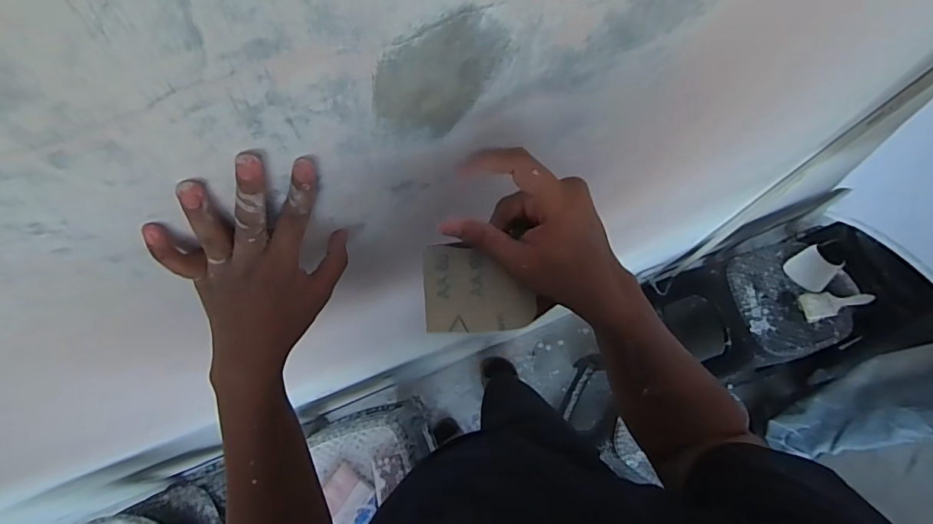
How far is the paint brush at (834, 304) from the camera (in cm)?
119.8
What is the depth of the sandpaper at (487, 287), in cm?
35.3
